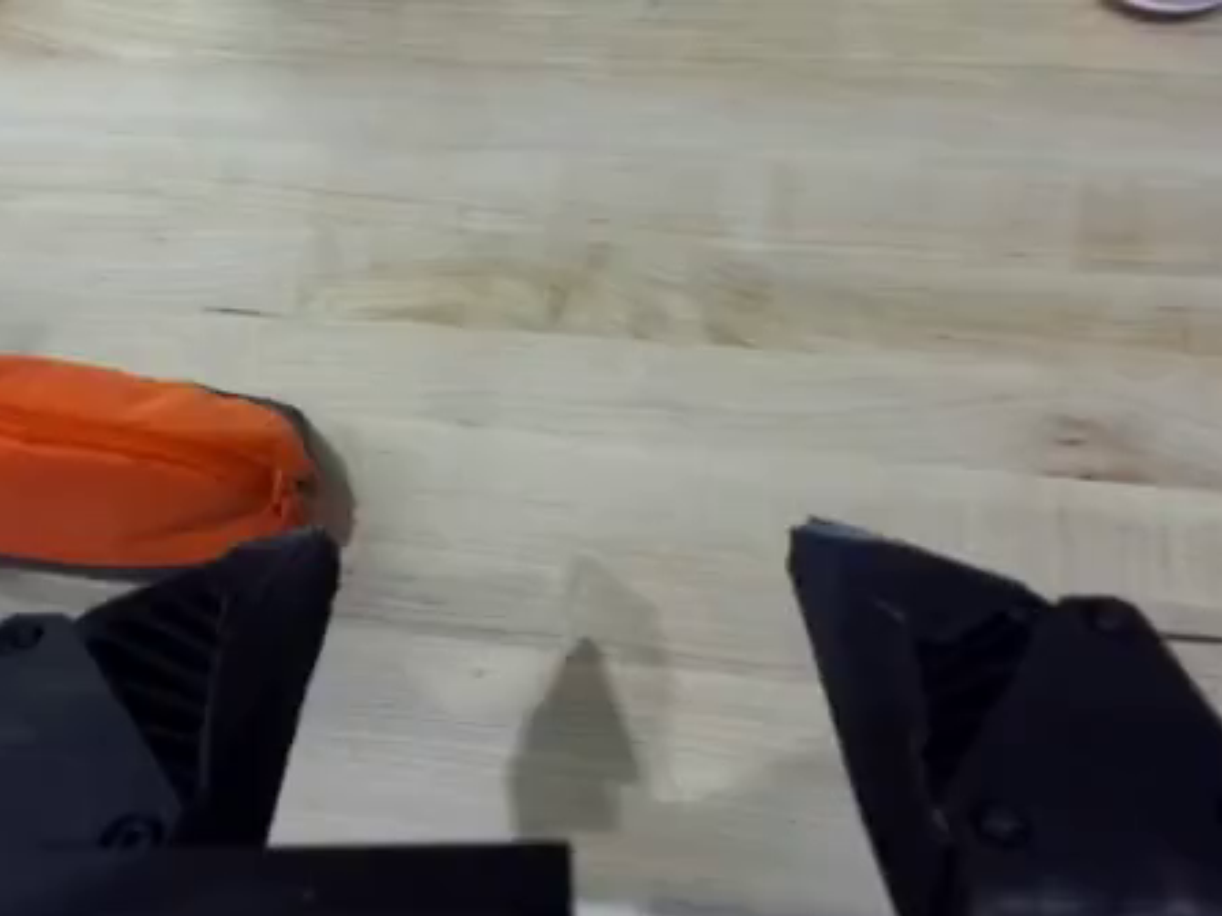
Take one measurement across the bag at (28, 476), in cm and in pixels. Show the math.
True size ≈ 8.5 cm
Opposite edges: (18, 563), (44, 357)
Size in pixels = √((44 − 18)² + (563 − 357)²) = 208 px
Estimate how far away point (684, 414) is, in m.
0.416
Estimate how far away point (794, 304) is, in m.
0.424
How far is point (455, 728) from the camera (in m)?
0.391
